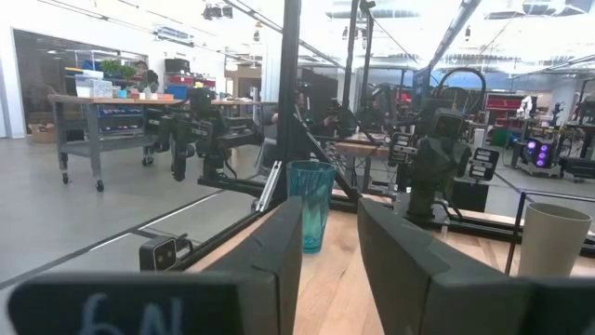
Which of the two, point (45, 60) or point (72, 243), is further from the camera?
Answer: Point (45, 60).
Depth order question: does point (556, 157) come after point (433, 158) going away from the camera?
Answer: Yes.
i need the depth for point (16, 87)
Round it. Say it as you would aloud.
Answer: Four hundred thirty-five centimetres.
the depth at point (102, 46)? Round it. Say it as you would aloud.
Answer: Four hundred ninety-two centimetres.
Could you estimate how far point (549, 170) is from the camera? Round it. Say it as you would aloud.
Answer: Four hundred fifty centimetres.
